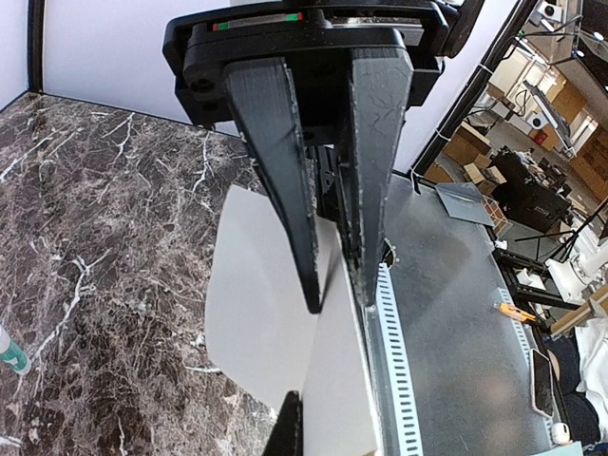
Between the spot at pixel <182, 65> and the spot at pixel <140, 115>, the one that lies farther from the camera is the spot at pixel <140, 115>.
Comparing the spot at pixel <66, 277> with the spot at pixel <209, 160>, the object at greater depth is the spot at pixel <209, 160>.
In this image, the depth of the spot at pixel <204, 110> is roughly 12 cm.
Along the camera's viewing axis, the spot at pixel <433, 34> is 10 cm out.
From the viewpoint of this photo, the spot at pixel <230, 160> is 61 cm away.
